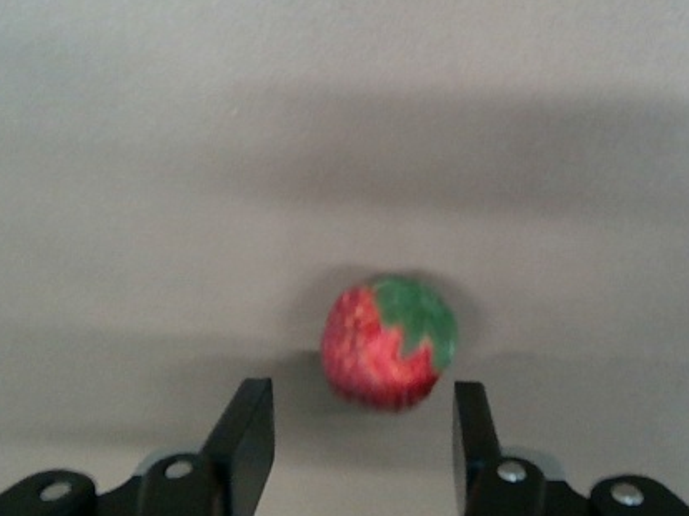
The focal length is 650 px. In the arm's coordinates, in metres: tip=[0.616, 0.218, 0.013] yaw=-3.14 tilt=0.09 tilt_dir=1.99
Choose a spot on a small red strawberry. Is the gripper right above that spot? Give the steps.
Small red strawberry: at (391, 328)
Spot straight below the gripper: (366, 416)
Offset right in the image ≈ 0.007 m
Offset up in the image ≈ 0.025 m
Image right, in the arm's axes = (cos(yaw), sin(yaw)) = (cos(-3.14), sin(-3.14)) = (-1.000, -0.002)
Image up, in the arm's axes = (-sin(yaw), cos(yaw)) = (0.002, -1.000)
Move = offset right × image right + offset up × image up = 0.007 × (-1.000, -0.002) + 0.025 × (0.002, -1.000) = (-0.007, -0.025) m
New position = tip + move = (0.616, 0.218) + (-0.007, -0.025) = (0.609, 0.193) m
Distance to move = √((-0.007)² + (-0.025)²) = 0.026 m
Lined up (within 0.02 m)? 0.026 ≥ 0.02, so no
